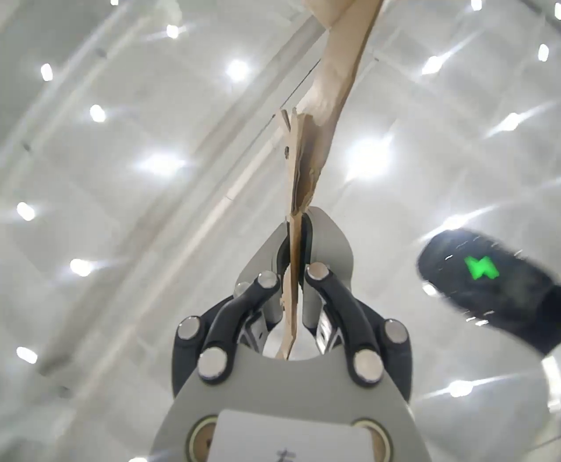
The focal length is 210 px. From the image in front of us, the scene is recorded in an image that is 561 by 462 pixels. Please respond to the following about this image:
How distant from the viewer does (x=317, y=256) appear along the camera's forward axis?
4.02 inches

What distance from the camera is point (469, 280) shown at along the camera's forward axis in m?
0.372

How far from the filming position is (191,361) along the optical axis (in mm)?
68

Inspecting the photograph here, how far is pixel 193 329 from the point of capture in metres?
0.075

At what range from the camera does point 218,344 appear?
0.067 metres

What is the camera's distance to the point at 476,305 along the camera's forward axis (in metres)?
0.360

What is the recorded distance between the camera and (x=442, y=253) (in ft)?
1.435

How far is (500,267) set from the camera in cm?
34.7

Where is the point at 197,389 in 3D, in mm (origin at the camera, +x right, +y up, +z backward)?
(-22, -43, -58)

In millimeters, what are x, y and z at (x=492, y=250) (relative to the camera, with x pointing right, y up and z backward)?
(400, -38, -368)

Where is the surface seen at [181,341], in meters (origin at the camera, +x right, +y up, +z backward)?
(-0.033, -0.037, -0.072)

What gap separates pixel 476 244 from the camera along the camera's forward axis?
388 millimetres
